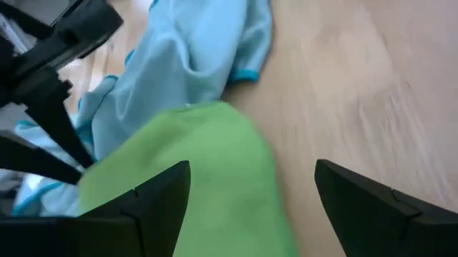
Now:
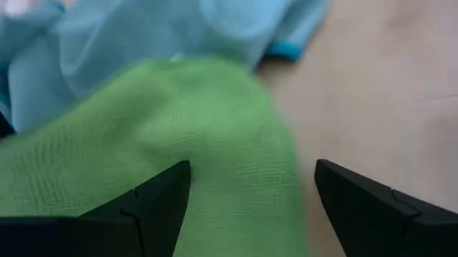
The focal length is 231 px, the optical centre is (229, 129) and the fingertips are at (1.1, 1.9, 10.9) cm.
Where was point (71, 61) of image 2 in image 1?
[122, 112]
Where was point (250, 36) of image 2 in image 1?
[211, 73]
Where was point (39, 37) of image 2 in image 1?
[104, 100]
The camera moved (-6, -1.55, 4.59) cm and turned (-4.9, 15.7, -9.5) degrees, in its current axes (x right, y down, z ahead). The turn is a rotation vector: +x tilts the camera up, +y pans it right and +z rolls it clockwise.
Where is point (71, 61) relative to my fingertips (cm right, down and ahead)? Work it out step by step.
Same point in image 1: (122, 112)
Lens distortion: small
Without the rotation = (122, 112) rotated by (4.9, -15.7, 9.5) degrees = (37, 59)
Disparity in x = 37 − 71 = -34 px
Pixels from centre = 37 − 229 = -192 px
Depth = (focal length × move right − pixels from centre × move ahead) / disparity = (231 × (-6) − (-192) × 4.59) / (-34) = (-1386 − (-881.28)) / (-34) = -504.72 / (-34) = 14.8 cm
Right of the camera ≈ -10.3 cm
Down from the camera ≈ -4.4 cm
Offset = (right, down, depth) − fingertips = (-10.3, -4.4, 14.8) − (1.1, 1.9, 10.9) = (-11.4, -6.3, 3.9) cm
Would the fingertips close on that exact spot? no
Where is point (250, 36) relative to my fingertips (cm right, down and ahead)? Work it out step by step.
Same point in image 1: (211, 73)
Lens distortion: small
Without the rotation = (211, 73) rotated by (4.9, -15.7, 9.5) degrees = (155, 40)
Disparity in x = 155 − 250 = -95 px
Pixels from centre = 155 − 229 = -74 px
Depth = (focal length × move right − pixels from centre × move ahead) / disparity = (231 × (-6) − (-74) × 4.59) / (-95) = (-1386 − (-339.66)) / (-95) = -1046.34 / (-95) = 11.0 cm
Right of the camera = (x − centre x) × depth / focal length = (250 − 229) × 11.0 / 231 = 1.0 cm
Down from the camera = (y − centre y) × depth / focal length = (36 − 129) × 11.0 / 231 = -4.4 cm
Offset = (right, down, depth) − fingertips = (1.0, -4.4, 11.0) − (1.1, 1.9, 10.9) = (-0.1, -6.3, 0.1) cm
Would the fingertips close on that exact spot? no
